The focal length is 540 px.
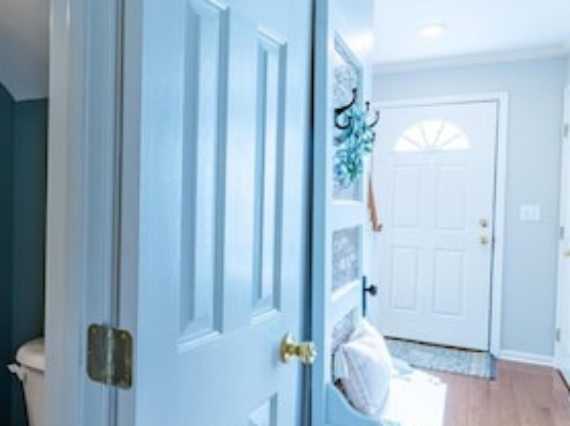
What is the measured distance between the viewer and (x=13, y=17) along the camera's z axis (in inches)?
59.4

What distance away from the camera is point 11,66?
169cm

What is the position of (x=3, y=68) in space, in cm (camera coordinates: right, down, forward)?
(-99, -51, 170)

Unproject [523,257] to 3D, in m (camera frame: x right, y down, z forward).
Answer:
(1.66, 0.33, 4.57)

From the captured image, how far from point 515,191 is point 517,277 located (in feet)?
2.12

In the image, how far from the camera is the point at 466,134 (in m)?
4.65

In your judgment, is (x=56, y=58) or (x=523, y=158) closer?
(x=56, y=58)

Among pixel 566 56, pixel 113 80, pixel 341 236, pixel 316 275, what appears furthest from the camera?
pixel 566 56

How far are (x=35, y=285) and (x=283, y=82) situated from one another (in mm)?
1266

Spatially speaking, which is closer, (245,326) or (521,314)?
(245,326)

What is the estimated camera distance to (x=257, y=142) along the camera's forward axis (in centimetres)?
103

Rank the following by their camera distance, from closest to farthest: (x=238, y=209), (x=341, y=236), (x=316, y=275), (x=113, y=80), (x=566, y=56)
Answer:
1. (x=113, y=80)
2. (x=238, y=209)
3. (x=316, y=275)
4. (x=341, y=236)
5. (x=566, y=56)

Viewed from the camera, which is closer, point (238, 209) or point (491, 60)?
point (238, 209)

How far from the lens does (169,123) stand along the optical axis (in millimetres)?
745

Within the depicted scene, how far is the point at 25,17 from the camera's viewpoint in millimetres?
1502

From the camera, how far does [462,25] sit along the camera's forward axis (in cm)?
382

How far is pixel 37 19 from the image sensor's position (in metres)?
1.50

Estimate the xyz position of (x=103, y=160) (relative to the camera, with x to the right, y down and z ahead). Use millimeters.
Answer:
(-251, -72, 695)

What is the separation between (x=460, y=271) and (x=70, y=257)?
4.32m

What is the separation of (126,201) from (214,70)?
0.30 meters

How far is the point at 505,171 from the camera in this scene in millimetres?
4576

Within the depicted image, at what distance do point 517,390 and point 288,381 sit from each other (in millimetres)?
3109

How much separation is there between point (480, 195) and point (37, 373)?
3.85 m
